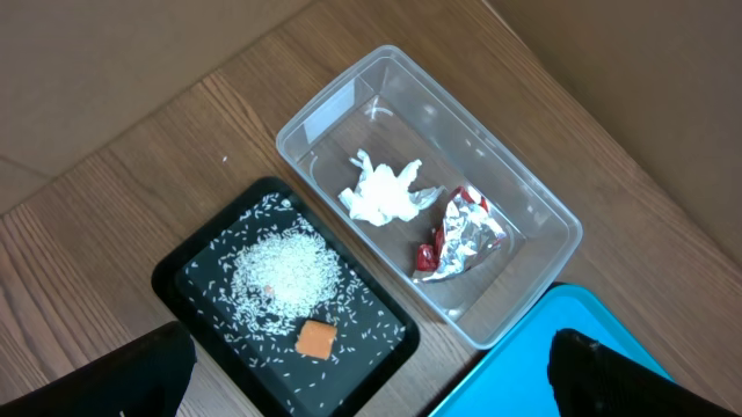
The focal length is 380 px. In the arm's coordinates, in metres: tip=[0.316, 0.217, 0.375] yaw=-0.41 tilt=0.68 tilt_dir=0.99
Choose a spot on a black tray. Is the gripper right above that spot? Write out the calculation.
Black tray: pixel (339, 382)
Spot straight below the gripper: (328, 299)
Offset right in the picture ≈ 0.015 m
Offset up in the picture ≈ -0.097 m
Picture right, in the arm's axes = (cos(yaw), sin(yaw)) = (cos(-0.41), sin(-0.41)) = (0.917, -0.399)
Picture up, in the arm's axes = (-sin(yaw), cos(yaw)) = (0.399, 0.917)
Move = offset right · picture right + offset up · picture up = 0.015 · (0.917, -0.399) + (-0.097) · (0.399, 0.917) = (-0.025, -0.095) m
Goal = tip + move = (0.316, 0.217) + (-0.025, -0.095) = (0.291, 0.122) m
Distance to move = √((-0.025)² + (-0.095)²) = 0.098 m
Lined up (within 0.02 m)? 0.098 ≥ 0.02, so no
